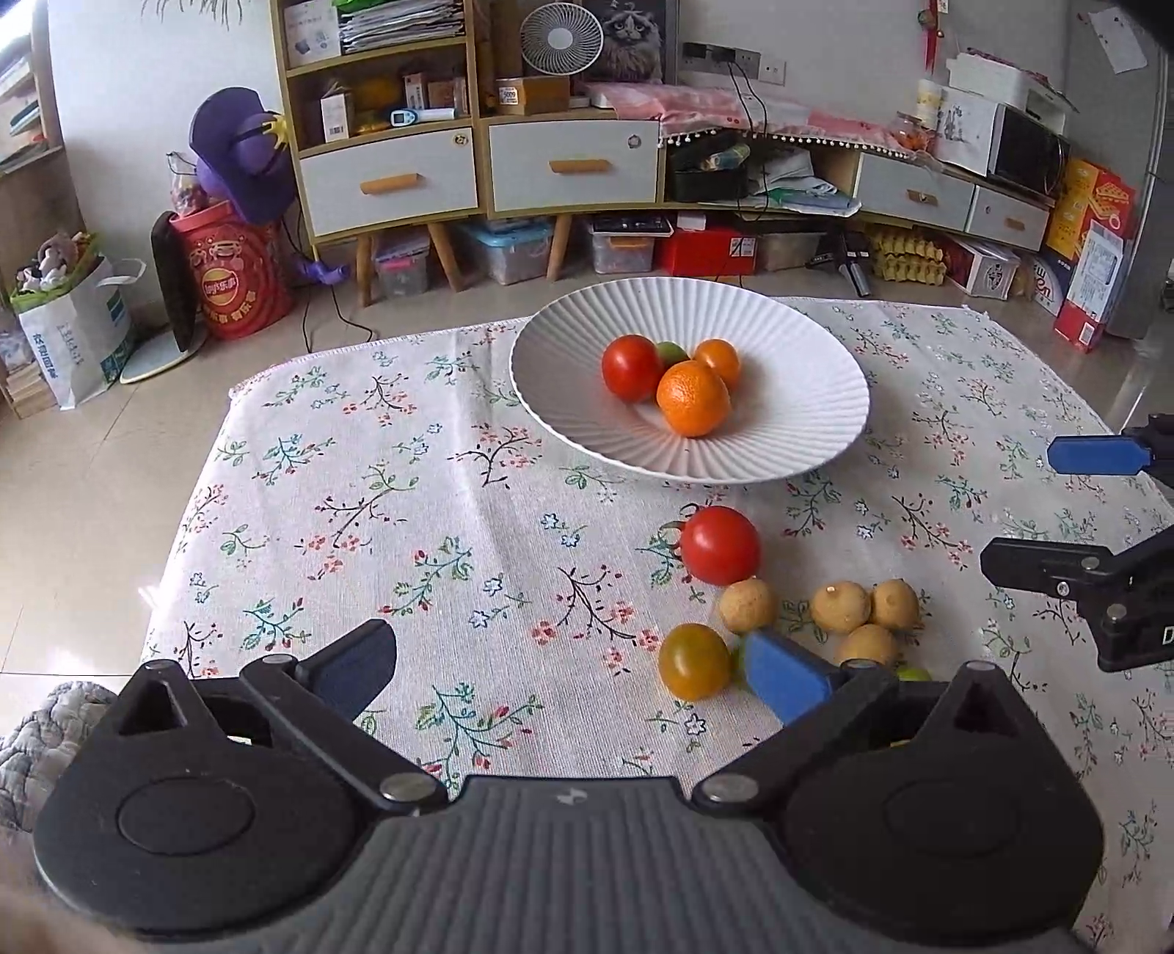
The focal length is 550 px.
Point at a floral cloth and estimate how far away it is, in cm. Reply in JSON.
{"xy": [412, 529], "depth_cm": 26.6}
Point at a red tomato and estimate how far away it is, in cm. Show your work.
Pixel: (720, 545)
Endpoints: (706, 506), (732, 583)
Apparent span = √((732 − 706)² + (583 − 506)²) = 81 px
Physical span ≈ 3.5 cm
Depth = focal length × physical span / apparent span = 550 × 3.5 / 81 = 23.8 cm
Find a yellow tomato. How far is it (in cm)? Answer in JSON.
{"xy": [694, 661], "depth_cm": 19.2}
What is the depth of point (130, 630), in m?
0.582
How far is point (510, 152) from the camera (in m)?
0.920
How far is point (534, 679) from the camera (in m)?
0.210
